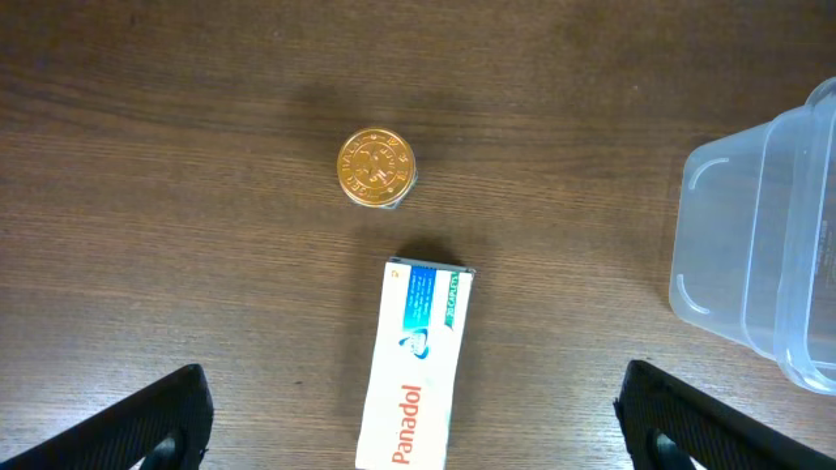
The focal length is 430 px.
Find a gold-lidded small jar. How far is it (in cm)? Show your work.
Pixel: (375, 161)
Endpoints: (337, 168), (416, 168)
Size in the image = 416 - 337 = 79 px
Actual size ≈ 4.0 cm
Distance = focal length × actual size / size in the image = 430 × 4.0 / 79 = 21.8 cm
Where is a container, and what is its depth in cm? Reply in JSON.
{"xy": [753, 269], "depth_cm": 20.3}
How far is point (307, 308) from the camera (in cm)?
26.3
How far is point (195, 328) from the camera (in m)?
0.261
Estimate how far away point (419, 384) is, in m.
0.231
